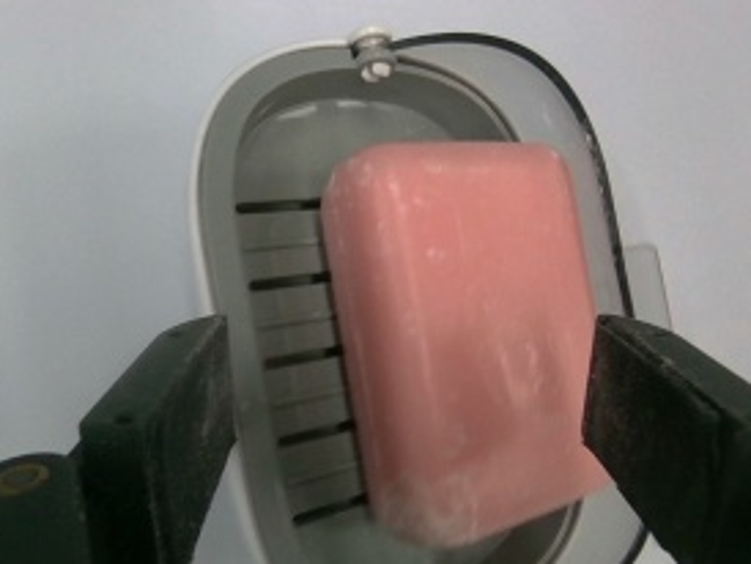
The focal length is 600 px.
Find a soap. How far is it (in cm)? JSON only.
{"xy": [464, 299], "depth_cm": 12.3}
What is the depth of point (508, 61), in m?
0.16
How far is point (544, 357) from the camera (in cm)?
12.9
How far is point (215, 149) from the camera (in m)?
0.12
